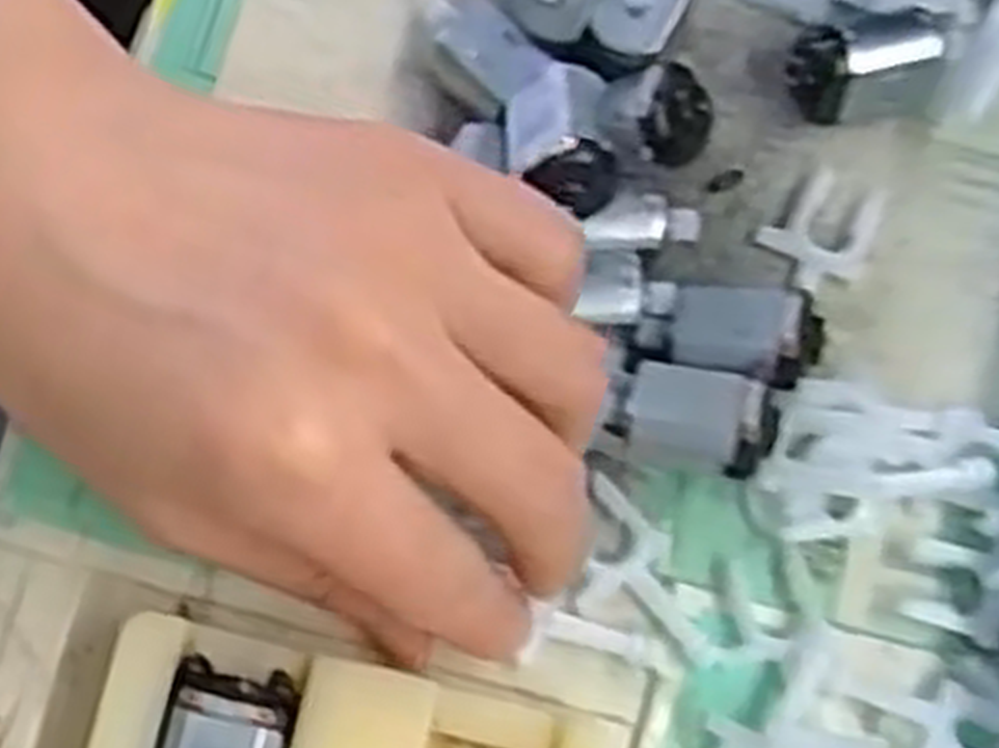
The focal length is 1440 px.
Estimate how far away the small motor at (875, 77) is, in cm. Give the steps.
Edges: (783, 80), (946, 53)
Physical size ≈ 3.3 cm
Apparent size = √((946 − 783)² + (80 − 53)²) = 165 px
Distance from the camera = focal length × physical size ÷ apparent size = 1440 × 3.3 ÷ 165 = 28.8 cm
